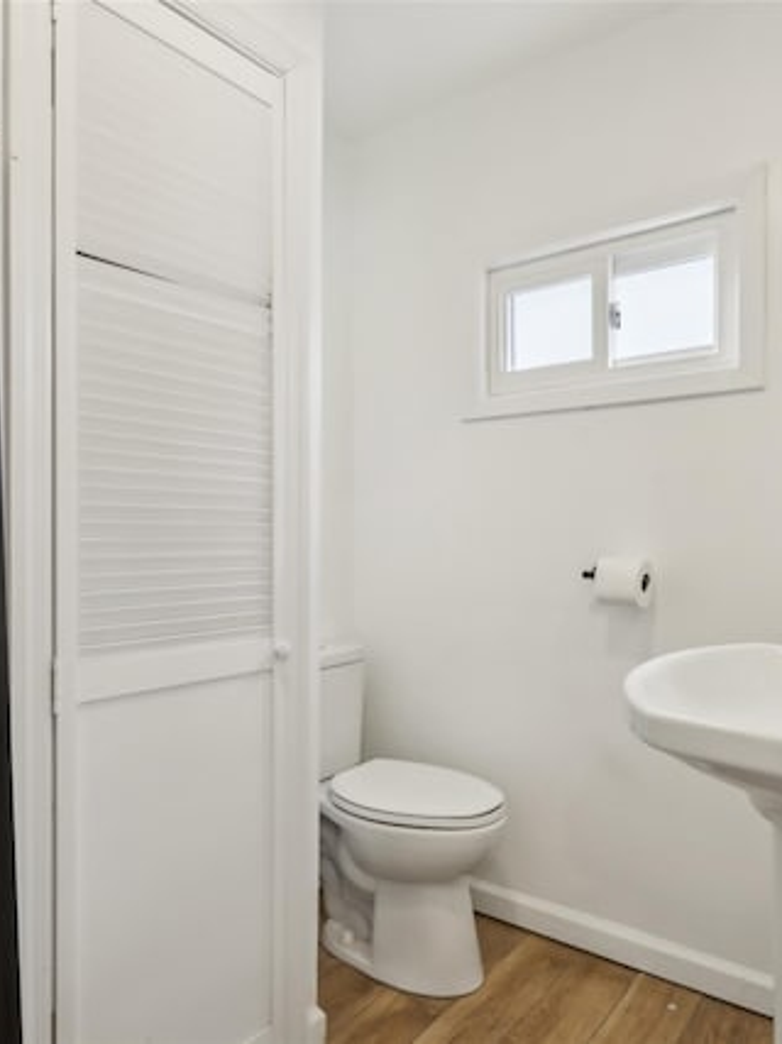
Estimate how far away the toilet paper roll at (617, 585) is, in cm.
189.9
